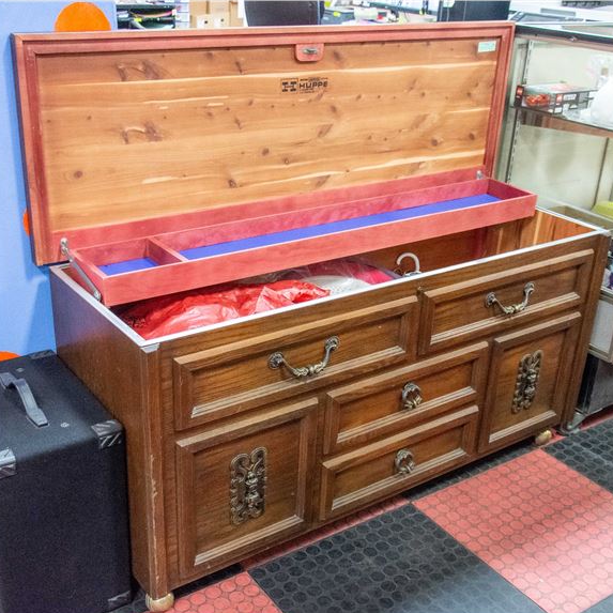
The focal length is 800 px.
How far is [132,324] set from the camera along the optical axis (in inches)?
74.9

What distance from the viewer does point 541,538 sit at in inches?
85.4

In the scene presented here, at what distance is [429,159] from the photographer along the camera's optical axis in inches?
99.0

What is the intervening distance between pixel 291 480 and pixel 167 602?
404mm

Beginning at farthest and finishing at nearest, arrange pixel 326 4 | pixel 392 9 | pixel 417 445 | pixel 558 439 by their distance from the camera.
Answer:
pixel 326 4
pixel 392 9
pixel 558 439
pixel 417 445

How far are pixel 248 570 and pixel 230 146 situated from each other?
1085 mm

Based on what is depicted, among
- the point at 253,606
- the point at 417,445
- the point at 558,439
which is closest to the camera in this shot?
the point at 253,606

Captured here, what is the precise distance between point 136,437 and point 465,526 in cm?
100

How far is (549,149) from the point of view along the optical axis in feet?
9.47

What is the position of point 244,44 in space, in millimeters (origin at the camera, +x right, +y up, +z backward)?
(-153, 646, -1971)

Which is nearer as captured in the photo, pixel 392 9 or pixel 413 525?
pixel 413 525

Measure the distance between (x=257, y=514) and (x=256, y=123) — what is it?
1.00m

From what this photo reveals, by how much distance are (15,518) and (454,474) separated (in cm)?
131

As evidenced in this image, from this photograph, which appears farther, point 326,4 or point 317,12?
point 326,4

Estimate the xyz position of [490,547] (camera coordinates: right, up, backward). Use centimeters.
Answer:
(49, -64, -212)

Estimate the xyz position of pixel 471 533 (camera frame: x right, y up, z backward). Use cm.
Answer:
(45, -62, -217)

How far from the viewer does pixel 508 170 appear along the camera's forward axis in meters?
2.79

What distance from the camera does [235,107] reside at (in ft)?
6.67

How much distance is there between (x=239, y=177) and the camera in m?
2.12

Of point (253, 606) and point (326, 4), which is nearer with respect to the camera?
point (253, 606)

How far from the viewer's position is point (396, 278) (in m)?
2.17

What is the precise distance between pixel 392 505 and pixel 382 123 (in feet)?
3.64

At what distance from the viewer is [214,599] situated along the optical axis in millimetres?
1911
